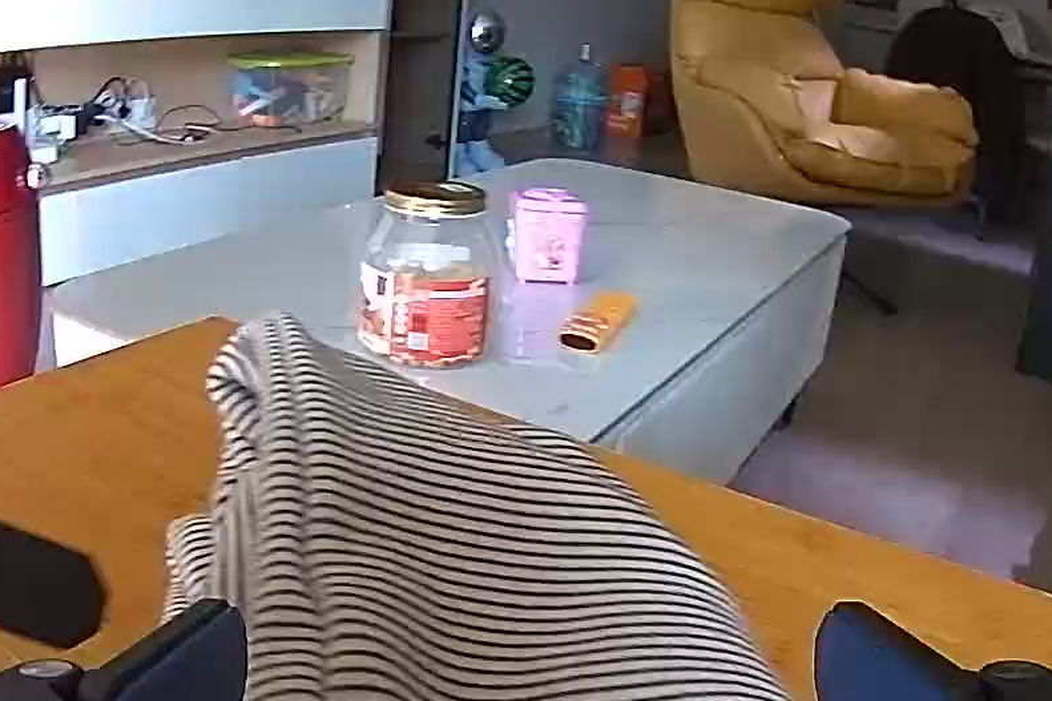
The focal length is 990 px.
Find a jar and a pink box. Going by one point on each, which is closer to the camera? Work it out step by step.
Jar: pixel (430, 249), depth: about 79.3 cm
Pink box: pixel (548, 218), depth: about 103.5 cm
Compare the depths: 79.3 < 103.5
Closer to the camera: jar
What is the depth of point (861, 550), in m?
0.378
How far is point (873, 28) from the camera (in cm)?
520.4
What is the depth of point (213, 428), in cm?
43.4
